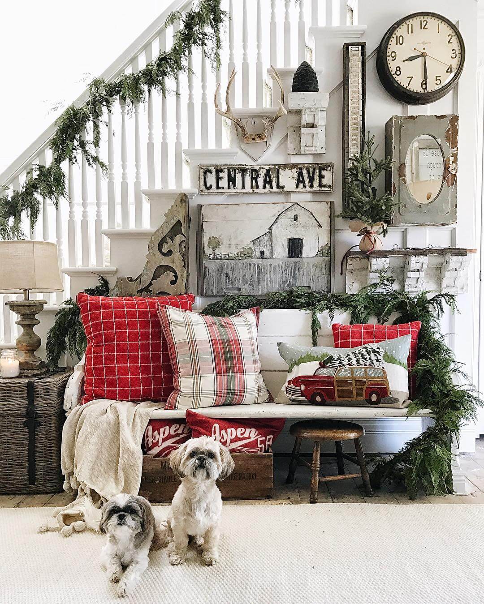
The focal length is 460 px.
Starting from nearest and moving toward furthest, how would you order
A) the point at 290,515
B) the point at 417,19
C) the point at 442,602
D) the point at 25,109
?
the point at 442,602
the point at 290,515
the point at 417,19
the point at 25,109

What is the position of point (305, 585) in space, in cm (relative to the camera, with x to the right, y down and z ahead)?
(21, 95, 154)

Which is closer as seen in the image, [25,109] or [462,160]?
[462,160]

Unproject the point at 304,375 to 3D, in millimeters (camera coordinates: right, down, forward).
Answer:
(315, 370, 2316)

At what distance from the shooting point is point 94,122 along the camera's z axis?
288 centimetres

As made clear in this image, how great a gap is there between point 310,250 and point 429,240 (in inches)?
29.6

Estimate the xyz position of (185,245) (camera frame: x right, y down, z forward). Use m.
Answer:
(-0.34, -0.34, 2.74)

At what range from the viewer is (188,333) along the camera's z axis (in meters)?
2.33

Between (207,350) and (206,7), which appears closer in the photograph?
(207,350)

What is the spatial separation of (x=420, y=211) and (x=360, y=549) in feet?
6.28

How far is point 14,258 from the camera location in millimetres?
2420

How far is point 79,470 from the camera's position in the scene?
7.01 feet

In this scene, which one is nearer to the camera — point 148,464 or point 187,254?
point 148,464

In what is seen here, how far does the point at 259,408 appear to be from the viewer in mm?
2254

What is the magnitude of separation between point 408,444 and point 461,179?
1.65 meters

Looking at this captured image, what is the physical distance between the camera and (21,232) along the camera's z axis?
114 inches

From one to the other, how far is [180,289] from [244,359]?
64 cm

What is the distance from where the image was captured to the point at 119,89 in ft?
9.33

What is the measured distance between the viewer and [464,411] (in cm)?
215

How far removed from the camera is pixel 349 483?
2.43 m

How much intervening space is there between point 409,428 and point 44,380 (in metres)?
2.15

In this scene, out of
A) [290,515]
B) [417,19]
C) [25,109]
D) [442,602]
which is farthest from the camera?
[25,109]

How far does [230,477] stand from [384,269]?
4.86 ft
